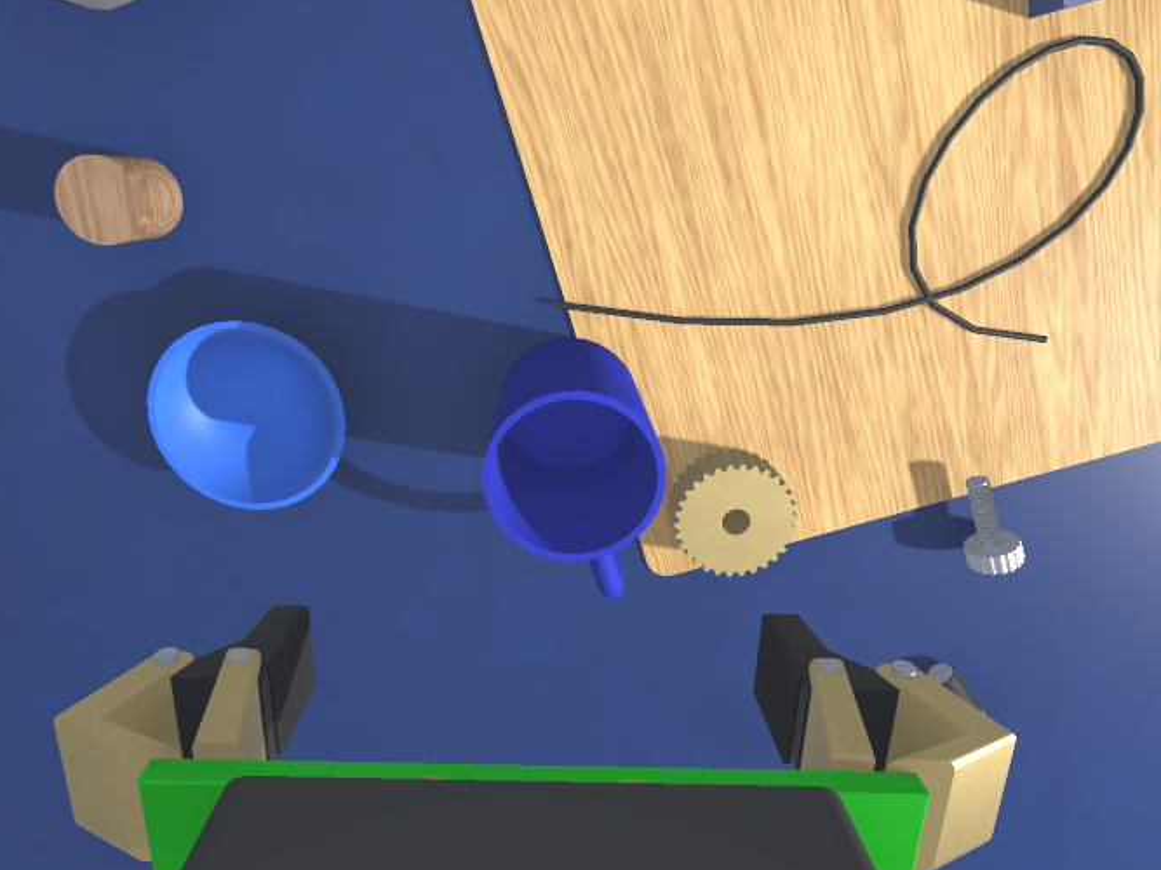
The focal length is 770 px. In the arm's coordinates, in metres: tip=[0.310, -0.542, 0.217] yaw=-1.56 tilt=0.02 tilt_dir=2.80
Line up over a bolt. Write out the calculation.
Bolt: pixel (987, 538)
Where the gripper would land: (541, 419)
Gap right in the picture ≈ 0.210 m
Gap up in the picture ≈ -0.050 m
Picture right, in the arm's axes = (cos(yaw), sin(yaw)) = (cos(-1.56), sin(-1.56)) = (0.011, -1.000)
Picture up, in the arm's axes = (-sin(yaw), cos(yaw)) = (1.000, 0.011)
Move = gap right × picture right + gap up × picture up = 0.210 × (0.011, -1.000) + (-0.050) × (1.000, 0.011) = (-0.048, -0.211) m
New position = tip + move = (0.310, -0.542) + (-0.048, -0.211) = (0.262, -0.753) m
Distance to move = √((-0.048)² + (-0.211)²) = 0.216 m
Lined up to begin with (within 0.02 m)? 0.216 ≥ 0.02, so no
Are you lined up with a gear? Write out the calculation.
Gear: pixel (738, 529)
Where the gripper would land: (541, 419)
Gap right in the picture ≈ 0.093 m
Gap up in the picture ≈ -0.048 m
Picture right, in the arm's axes = (cos(yaw), sin(yaw)) = (cos(-1.56), sin(-1.56)) = (0.011, -1.000)
Picture up, in the arm's axes = (-sin(yaw), cos(yaw)) = (1.000, 0.011)
Move = gap right × picture right + gap up × picture up = 0.093 × (0.011, -1.000) + (-0.048) × (1.000, 0.011) = (-0.047, -0.094) m
New position = tip + move = (0.310, -0.542) + (-0.047, -0.094) = (0.263, -0.636) m
Distance to move = √((-0.047)² + (-0.094)²) = 0.105 m
Lined up (within 0.02 m)? 0.105 ≥ 0.02, so no
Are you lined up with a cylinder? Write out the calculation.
Cylinder: pixel (117, 199)
Where the gripper would land: (541, 419)
Gap right in the picture ≈ -0.167 m
Gap up in the picture ≈ 0.096 m
Picture right, in the arm's axes = (cos(yaw), sin(yaw)) = (cos(-1.56), sin(-1.56)) = (0.011, -1.000)
Picture up, in the arm's axes = (-sin(yaw), cos(yaw)) = (1.000, 0.011)
Move = gap right × picture right + gap up × picture up = -0.167 × (0.011, -1.000) + 0.096 × (1.000, 0.011) = (0.094, 0.168) m
New position = tip + move = (0.310, -0.542) + (0.094, 0.168) = (0.404, -0.374) m
Distance to move = √(0.094² + 0.168²) = 0.193 m
Lined up (within 0.02 m)? 0.193 ≥ 0.02, so no
